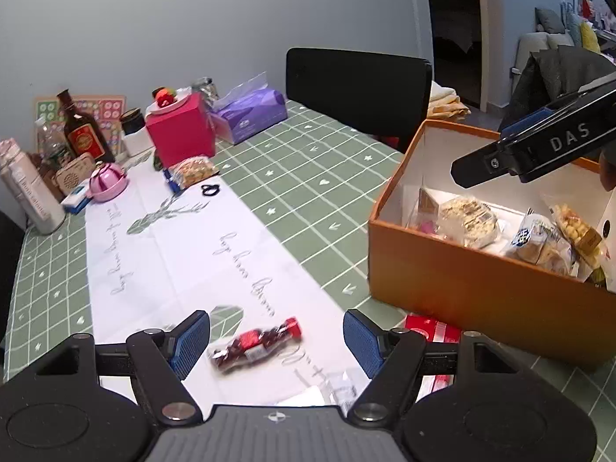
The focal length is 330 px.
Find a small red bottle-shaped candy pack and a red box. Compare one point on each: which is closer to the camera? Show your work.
Small red bottle-shaped candy pack: at (256, 345), depth ≈ 31.2 cm
Red box: at (181, 130), depth ≈ 61.9 cm
Depths: 31.2 < 61.9
Closer: small red bottle-shaped candy pack
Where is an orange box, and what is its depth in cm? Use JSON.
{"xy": [472, 283], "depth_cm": 24.4}
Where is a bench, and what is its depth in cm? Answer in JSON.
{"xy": [318, 174], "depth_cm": 53.9}
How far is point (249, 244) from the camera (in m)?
0.457
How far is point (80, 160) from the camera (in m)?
0.734
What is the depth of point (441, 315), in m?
0.297
